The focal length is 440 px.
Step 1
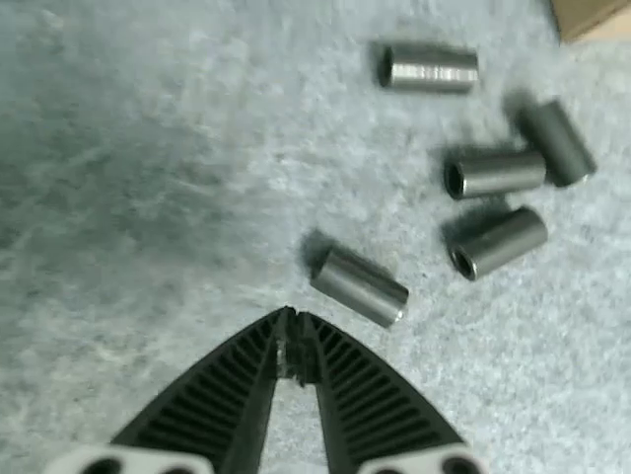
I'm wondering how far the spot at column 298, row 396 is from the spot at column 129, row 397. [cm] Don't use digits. six centimetres
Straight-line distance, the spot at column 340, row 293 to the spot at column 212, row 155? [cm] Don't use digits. seven centimetres
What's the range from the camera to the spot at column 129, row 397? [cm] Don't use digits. sixteen centimetres
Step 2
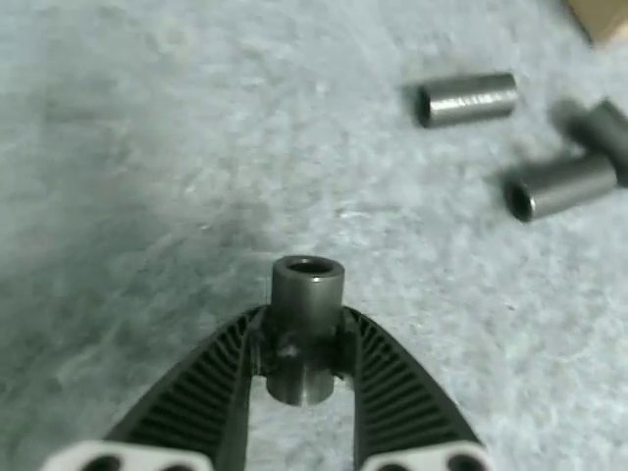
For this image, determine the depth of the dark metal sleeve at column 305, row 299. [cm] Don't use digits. eleven centimetres
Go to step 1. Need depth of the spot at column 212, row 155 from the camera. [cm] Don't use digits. seventeen centimetres
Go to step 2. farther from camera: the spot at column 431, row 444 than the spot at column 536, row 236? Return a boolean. false
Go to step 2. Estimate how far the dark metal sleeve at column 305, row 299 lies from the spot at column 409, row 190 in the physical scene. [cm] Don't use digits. nine centimetres
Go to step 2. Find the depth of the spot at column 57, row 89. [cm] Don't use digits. eighteen centimetres
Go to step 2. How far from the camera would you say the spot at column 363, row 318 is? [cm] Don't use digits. twelve centimetres
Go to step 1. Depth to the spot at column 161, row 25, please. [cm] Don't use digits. seventeen centimetres
